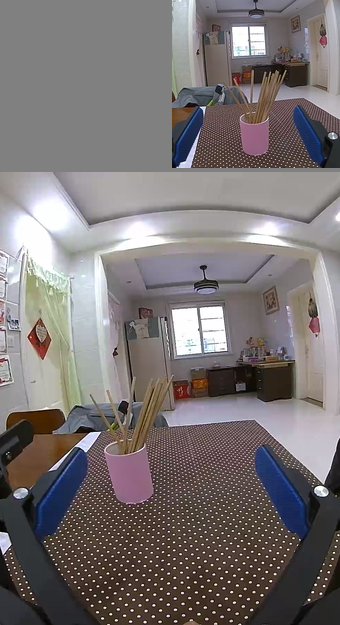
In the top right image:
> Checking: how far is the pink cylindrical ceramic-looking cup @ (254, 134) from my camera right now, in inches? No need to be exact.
12in
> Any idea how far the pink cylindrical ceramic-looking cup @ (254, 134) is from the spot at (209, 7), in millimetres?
3070mm
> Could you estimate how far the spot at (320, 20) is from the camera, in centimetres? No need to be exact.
257cm
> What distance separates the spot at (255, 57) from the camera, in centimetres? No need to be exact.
379cm
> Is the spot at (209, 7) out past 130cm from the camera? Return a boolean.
true
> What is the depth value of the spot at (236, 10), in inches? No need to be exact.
124in
